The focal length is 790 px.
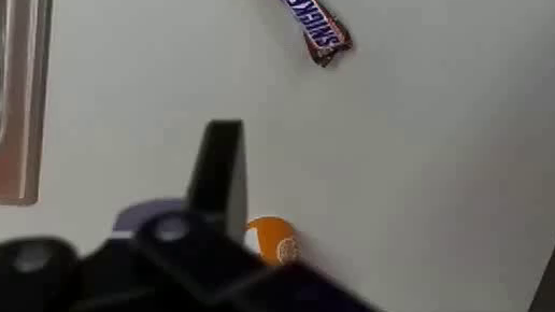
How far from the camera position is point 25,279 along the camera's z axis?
0.107 metres

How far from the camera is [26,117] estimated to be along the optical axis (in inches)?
25.79

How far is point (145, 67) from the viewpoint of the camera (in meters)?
0.649

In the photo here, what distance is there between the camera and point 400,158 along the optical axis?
73.7 centimetres

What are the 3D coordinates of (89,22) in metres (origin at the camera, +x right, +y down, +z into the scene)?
(-0.148, -0.106, 0.621)

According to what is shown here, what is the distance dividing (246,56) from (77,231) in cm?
22.8

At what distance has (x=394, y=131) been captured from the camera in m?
0.720

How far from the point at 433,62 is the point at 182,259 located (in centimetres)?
60.0

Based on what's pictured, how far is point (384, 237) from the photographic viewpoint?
0.786m

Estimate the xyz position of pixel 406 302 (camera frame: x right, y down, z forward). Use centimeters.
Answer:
(13.4, 15.2, 83.9)

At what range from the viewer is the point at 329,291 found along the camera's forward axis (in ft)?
0.316

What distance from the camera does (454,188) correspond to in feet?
2.516

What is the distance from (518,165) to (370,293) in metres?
0.200

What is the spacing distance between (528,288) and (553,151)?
17.5 centimetres

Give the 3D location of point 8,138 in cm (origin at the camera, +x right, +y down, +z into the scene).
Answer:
(-22.2, -1.6, 66.3)

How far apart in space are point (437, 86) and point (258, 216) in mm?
206

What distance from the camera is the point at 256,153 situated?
0.711 metres

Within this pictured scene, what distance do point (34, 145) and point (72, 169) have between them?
0.040m
